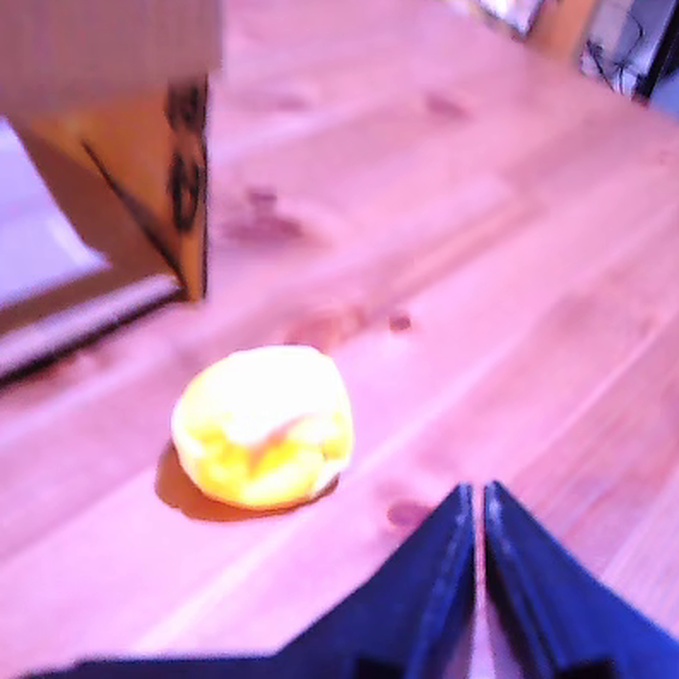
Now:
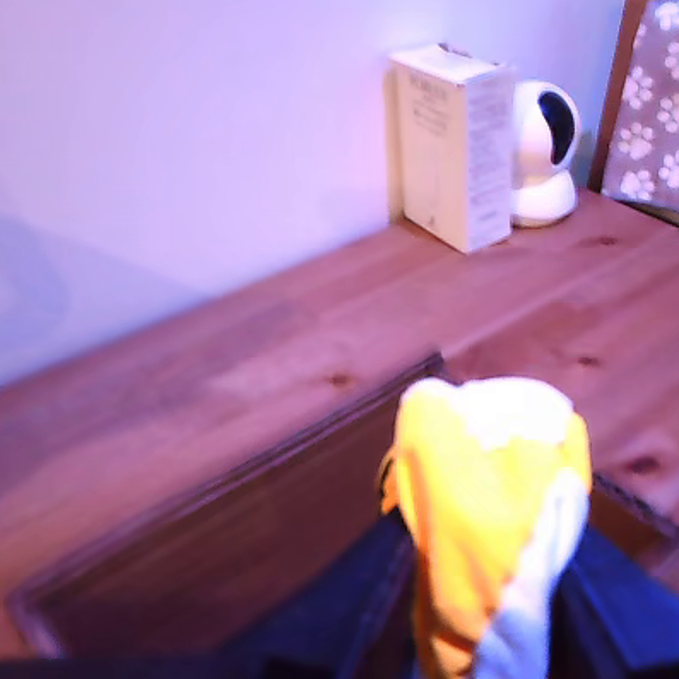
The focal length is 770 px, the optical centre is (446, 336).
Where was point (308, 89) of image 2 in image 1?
out of view
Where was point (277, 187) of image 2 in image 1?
out of view
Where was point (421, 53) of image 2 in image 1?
out of view
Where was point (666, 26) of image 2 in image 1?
out of view
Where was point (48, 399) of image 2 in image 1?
out of view
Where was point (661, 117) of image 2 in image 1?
out of view
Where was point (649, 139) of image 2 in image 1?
out of view
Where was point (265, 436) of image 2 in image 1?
out of view
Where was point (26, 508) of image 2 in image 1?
out of view
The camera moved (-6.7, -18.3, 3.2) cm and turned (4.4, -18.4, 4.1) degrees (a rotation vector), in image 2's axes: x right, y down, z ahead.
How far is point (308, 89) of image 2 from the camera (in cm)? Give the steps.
In image 1: out of view, so can't triangulate
Estimated depth: about 55.4 cm
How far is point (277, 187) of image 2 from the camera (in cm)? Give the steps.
In image 1: out of view, so can't triangulate
Estimated depth: about 57.9 cm
